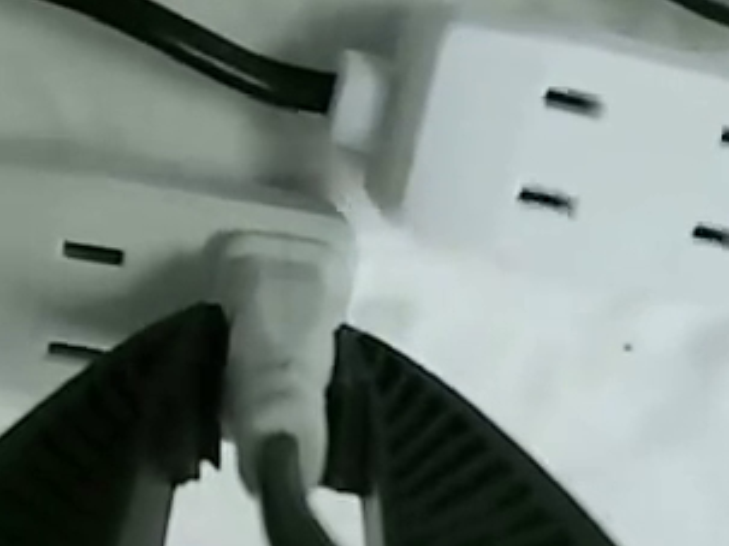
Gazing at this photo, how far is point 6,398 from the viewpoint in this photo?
0.149 m

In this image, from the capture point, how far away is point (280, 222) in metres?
0.136

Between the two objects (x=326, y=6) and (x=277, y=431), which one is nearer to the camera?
(x=277, y=431)

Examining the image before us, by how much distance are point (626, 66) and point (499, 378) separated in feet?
0.173

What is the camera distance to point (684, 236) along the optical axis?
0.436ft

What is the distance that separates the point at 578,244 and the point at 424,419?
0.098 ft

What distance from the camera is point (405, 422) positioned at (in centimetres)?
11.6

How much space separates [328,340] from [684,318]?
59 millimetres

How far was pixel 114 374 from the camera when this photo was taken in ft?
0.392

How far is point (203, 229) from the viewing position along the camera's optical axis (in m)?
0.136

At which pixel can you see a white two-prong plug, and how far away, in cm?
[287,280], 12.9 cm

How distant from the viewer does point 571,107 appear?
12.6 centimetres

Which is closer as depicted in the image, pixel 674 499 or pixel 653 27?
pixel 653 27

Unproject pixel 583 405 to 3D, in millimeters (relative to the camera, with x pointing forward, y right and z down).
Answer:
(162, 32, 19)

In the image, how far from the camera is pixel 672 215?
13.2 cm

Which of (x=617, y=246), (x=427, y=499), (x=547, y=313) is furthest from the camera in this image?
(x=547, y=313)

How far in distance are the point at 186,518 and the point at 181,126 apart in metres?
0.057

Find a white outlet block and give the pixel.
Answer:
(95,273)

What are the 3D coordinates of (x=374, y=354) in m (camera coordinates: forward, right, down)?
(0.130, 0.001, 0.010)
